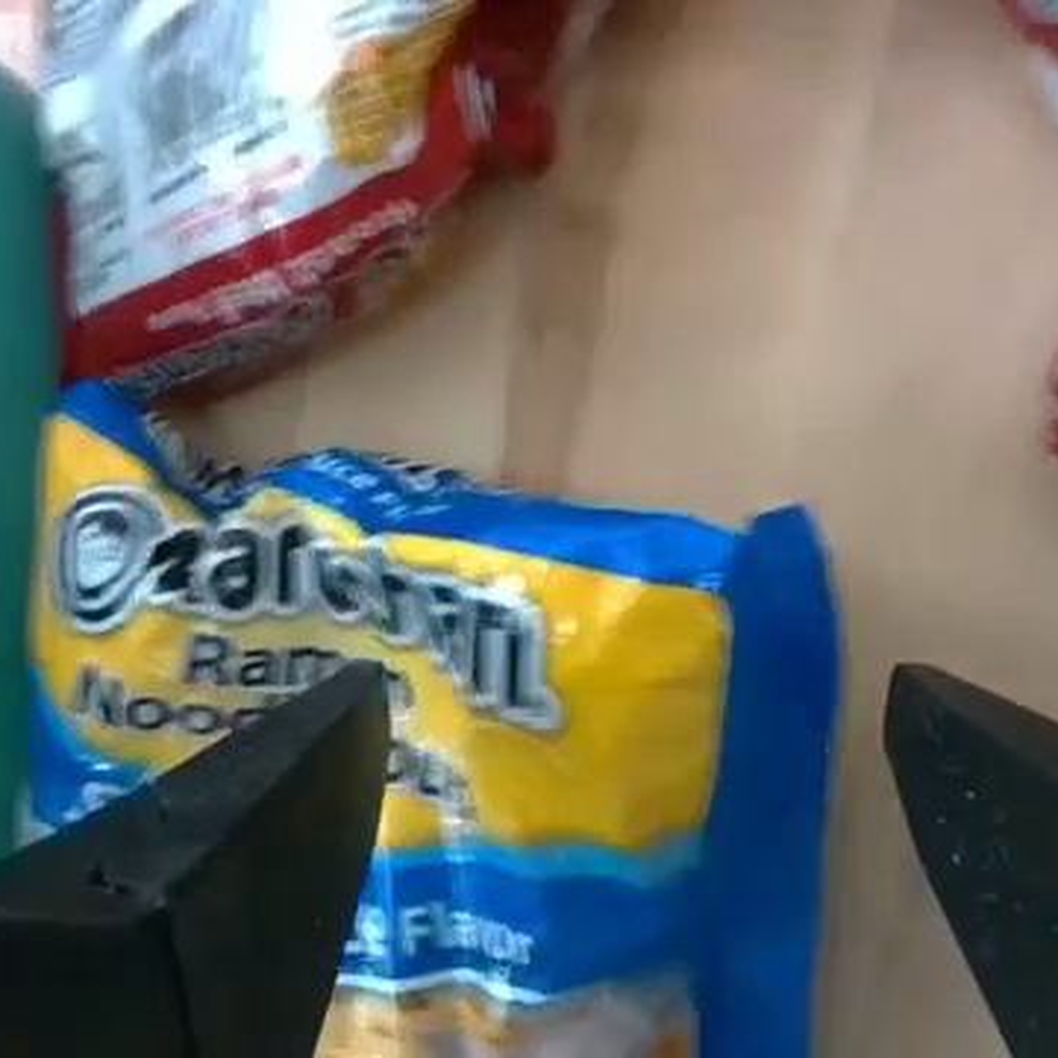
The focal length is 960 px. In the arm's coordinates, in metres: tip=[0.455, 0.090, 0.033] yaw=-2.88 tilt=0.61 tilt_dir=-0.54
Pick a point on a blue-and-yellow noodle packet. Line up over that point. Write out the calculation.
Blue-and-yellow noodle packet: pixel (486, 636)
Going straight down, the gripper lands at: (643, 703)
Error right in the image: about -0.018 m
Error up in the image: about 0.008 m
Image right, in the arm's axes = (cos(yaw), sin(yaw)) = (cos(-2.88), sin(-2.88)) = (-0.966, -0.259)
Image up, in the arm's axes = (-sin(yaw), cos(yaw)) = (0.259, -0.966)
Move = error right * image right + error up * image up = -0.018 * (-0.966, -0.259) + 0.008 * (0.259, -0.966) = (0.019, -0.003) m
Target = tip + move = (0.455, 0.090) + (0.019, -0.003) = (0.474, 0.087) m
Distance to move = sqrt(0.019^2 + (-0.003)^2) = 0.019 m
Lined up before the move (within 0.02 m)? 0.019 < 0.02, so yes
